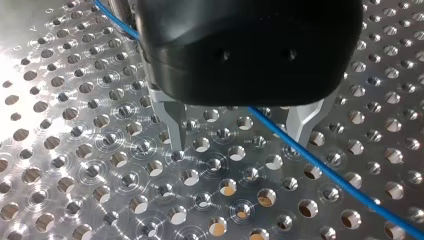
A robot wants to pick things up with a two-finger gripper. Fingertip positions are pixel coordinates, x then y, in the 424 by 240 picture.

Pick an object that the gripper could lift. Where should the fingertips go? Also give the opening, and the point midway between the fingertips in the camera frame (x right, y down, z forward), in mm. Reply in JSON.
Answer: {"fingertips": [[287, 174], [322, 140]], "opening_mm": 29, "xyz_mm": [48, 14, 161]}

